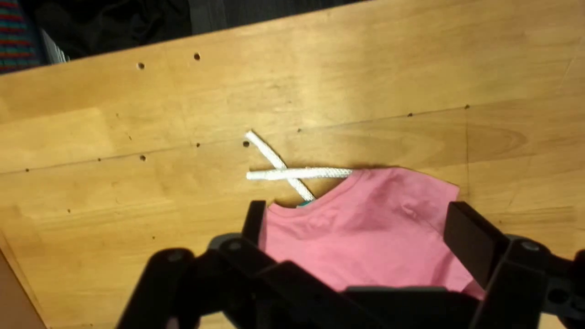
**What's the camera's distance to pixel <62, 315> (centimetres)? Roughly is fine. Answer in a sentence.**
Measured from the camera, pixel <62, 315> is 62 centimetres away.

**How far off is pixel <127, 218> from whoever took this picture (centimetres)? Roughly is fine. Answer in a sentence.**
The estimated depth of pixel <127, 218> from the camera is 53 centimetres.

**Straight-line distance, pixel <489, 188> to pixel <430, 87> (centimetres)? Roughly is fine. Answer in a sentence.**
A string stretched from pixel <489, 188> to pixel <430, 87> would measure 16 centimetres.

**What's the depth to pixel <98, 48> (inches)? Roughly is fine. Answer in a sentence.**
The depth of pixel <98, 48> is 53 inches.

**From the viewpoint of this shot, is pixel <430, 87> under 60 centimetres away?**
Yes

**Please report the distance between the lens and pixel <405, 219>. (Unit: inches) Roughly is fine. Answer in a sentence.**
The distance between the lens and pixel <405, 219> is 16 inches.

